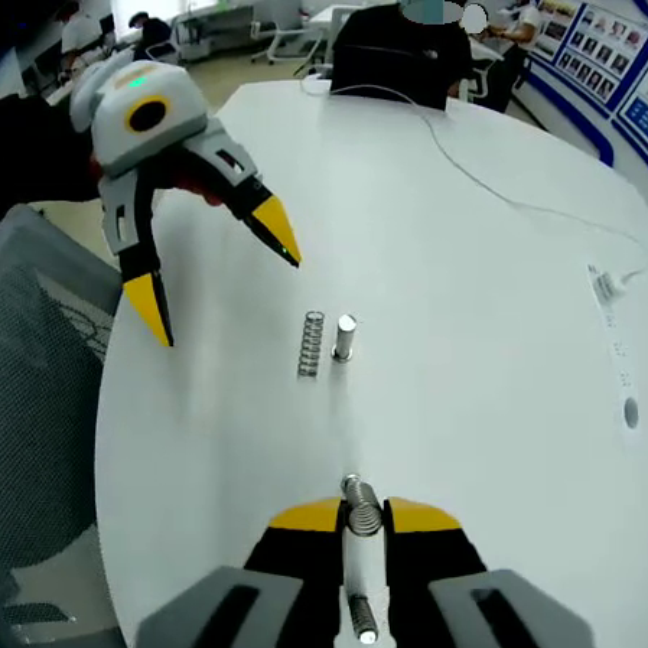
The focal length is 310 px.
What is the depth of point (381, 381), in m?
0.245
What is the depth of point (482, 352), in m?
0.267
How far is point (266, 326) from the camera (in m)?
0.246
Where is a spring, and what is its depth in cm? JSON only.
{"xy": [311, 345], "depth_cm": 24.4}
